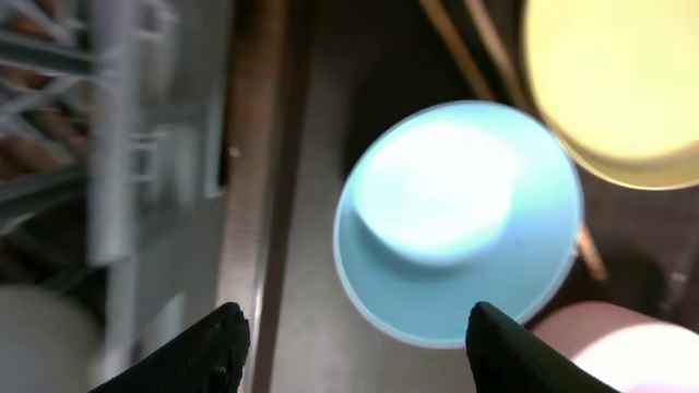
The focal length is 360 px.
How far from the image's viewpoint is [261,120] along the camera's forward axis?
0.188 m

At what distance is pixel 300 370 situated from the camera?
0.227m

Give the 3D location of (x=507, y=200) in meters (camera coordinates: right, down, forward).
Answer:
(0.088, 0.002, 0.200)

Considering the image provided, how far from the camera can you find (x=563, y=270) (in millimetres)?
170

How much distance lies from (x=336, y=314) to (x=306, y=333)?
0.023m

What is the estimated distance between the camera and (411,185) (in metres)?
0.206

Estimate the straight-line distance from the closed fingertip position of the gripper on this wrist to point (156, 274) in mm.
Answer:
73

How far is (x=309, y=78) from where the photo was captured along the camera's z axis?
187 mm

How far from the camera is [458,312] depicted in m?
0.190

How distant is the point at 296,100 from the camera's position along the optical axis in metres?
0.189

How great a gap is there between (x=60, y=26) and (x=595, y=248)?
323mm

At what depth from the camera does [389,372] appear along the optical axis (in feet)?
0.772

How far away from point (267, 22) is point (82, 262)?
159 mm

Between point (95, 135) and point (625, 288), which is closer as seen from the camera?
point (95, 135)

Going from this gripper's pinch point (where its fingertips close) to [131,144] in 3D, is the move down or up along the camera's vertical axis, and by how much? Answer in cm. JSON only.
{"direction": "up", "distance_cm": 4.8}

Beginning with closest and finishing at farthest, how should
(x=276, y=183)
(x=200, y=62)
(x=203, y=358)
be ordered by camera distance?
(x=203, y=358) → (x=200, y=62) → (x=276, y=183)

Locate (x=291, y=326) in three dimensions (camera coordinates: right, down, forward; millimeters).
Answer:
(-38, 81, 219)

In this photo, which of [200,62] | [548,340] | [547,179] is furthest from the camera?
[548,340]

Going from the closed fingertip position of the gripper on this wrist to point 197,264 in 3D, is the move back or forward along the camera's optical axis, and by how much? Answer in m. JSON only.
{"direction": "forward", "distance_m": 0.070}

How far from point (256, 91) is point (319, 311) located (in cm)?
13.4

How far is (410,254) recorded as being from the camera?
0.213 metres

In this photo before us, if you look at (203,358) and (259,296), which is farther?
(259,296)

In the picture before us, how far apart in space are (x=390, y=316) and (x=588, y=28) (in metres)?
0.192

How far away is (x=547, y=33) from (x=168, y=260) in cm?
21.9

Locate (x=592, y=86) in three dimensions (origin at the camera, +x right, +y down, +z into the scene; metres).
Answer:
(0.139, -0.063, 0.204)

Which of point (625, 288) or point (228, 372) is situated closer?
point (228, 372)

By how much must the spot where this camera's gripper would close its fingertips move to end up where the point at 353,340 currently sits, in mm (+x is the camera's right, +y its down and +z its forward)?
(2, 58, 131)
